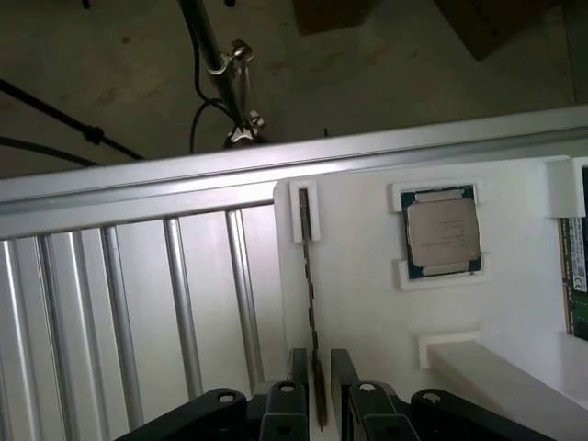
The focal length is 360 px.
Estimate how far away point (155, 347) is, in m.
0.228
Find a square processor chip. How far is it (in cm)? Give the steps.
Position in the image: (439, 216)
Endpoints: (437, 189), (446, 274)
Size in the image = √((446 - 437)² + (274 - 189)²) = 85 px
Real size ≈ 5.1 cm
Distance from the camera = focal length · real size / size in the image = 360 · 5.1 / 85 = 21.6 cm
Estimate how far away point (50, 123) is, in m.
1.043
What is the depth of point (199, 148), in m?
1.059
